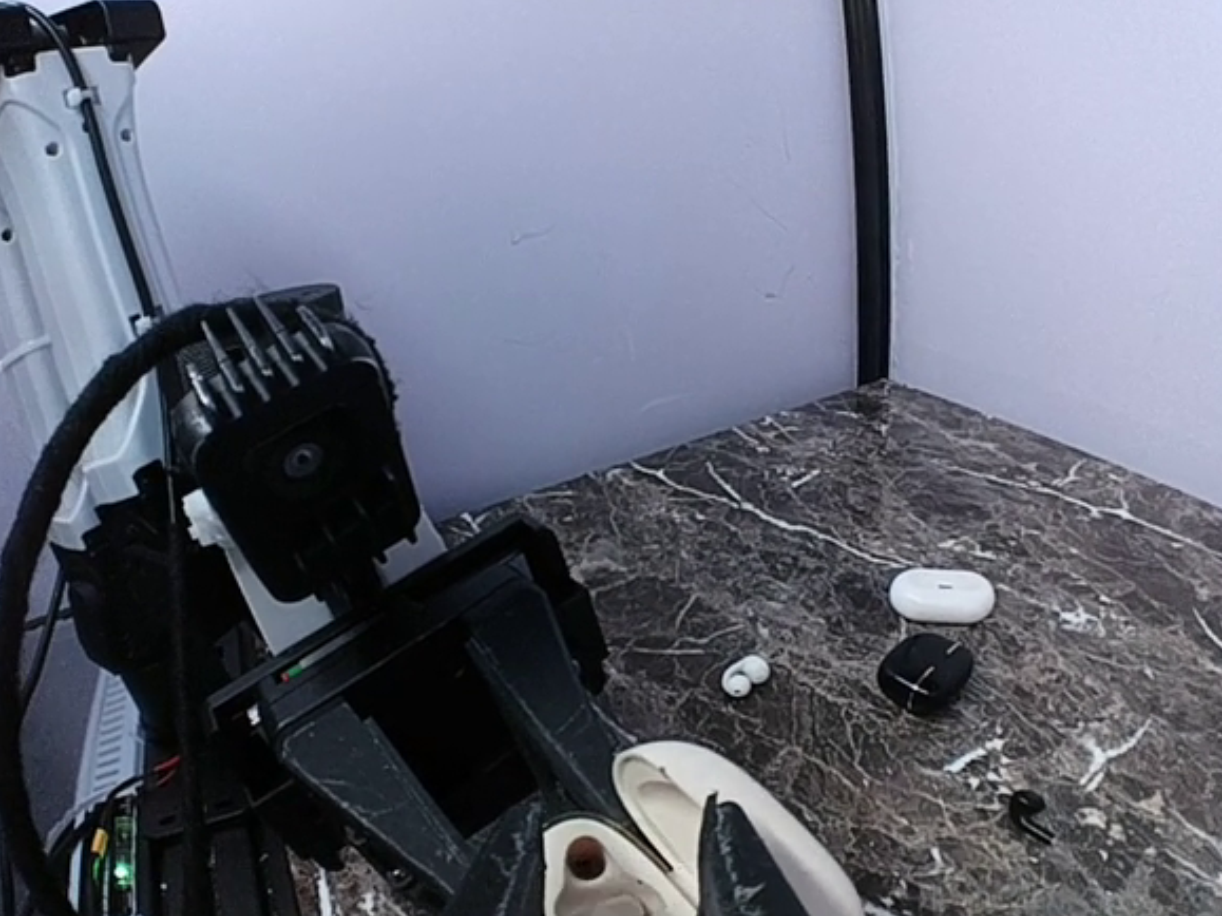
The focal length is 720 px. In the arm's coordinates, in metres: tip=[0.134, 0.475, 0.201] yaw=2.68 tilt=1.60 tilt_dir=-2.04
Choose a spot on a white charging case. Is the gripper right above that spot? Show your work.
White charging case: pixel (923, 594)
Where the gripper would land: (630, 890)
Offset right in the picture ≈ 0.170 m
Offset up in the picture ≈ 0.279 m
Picture right, in the arm's axes = (cos(yaw), sin(yaw)) = (cos(2.68), sin(2.68)) = (-0.895, 0.445)
Picture up, in the arm's axes = (-sin(yaw), cos(yaw)) = (-0.445, -0.895)
Move = offset right * picture right + offset up * picture up = 0.170 * (-0.895, 0.445) + 0.279 * (-0.445, -0.895) = (-0.276, -0.174) m
Goal = tip + move = (0.134, 0.475) + (-0.276, -0.174) = (-0.142, 0.301) m
Length of the move = sqrt((-0.276)^2 + (-0.174)^2) = 0.326 m
Lined up (within 0.02 m)? 0.326 >= 0.02, so no
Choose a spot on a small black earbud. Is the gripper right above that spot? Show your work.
Small black earbud: pixel (1026, 803)
Where the gripper would land: (630, 890)
Offset right in the picture ≈ 0.169 m
Offset up in the picture ≈ 0.120 m
Picture right, in the arm's axes = (cos(yaw), sin(yaw)) = (cos(2.68), sin(2.68)) = (-0.895, 0.445)
Picture up, in the arm's axes = (-sin(yaw), cos(yaw)) = (-0.445, -0.895)
Move = offset right * picture right + offset up * picture up = 0.169 * (-0.895, 0.445) + 0.120 * (-0.445, -0.895) = (-0.205, -0.032) m
Goal = tip + move = (0.134, 0.475) + (-0.205, -0.032) = (-0.071, 0.443) m
Length of the move = sqrt((-0.205)^2 + (-0.032)^2) = 0.207 m
Lined up (within 0.02 m)? 0.207 >= 0.02, so no
